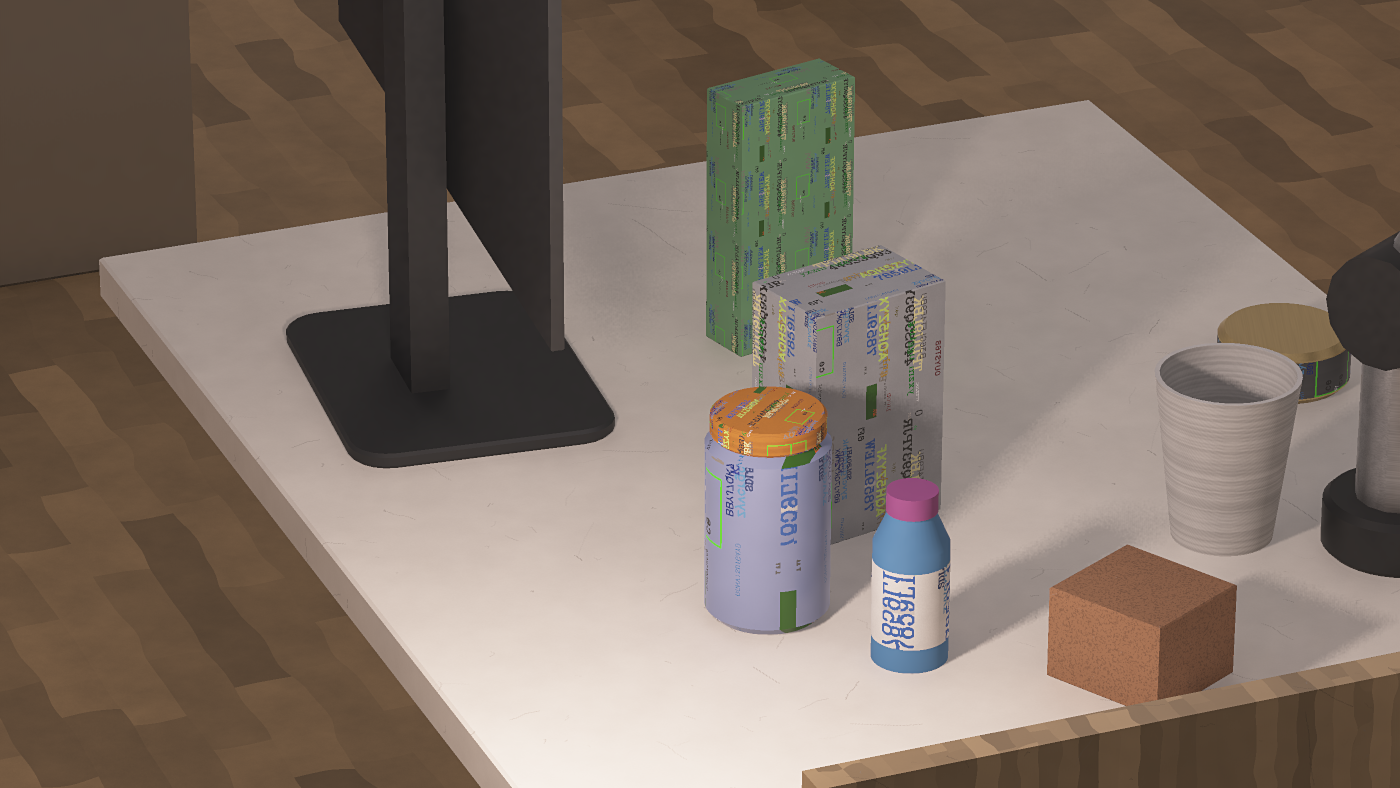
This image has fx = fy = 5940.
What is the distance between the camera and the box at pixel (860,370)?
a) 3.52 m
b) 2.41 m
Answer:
a)
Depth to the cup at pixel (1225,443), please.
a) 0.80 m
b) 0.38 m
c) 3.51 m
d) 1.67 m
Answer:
c)
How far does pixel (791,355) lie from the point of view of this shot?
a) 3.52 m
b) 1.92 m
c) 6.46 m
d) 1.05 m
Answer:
a)
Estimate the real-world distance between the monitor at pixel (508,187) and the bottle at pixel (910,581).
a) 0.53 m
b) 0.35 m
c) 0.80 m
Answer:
b)
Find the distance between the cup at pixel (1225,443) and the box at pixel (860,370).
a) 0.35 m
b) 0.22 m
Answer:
b)
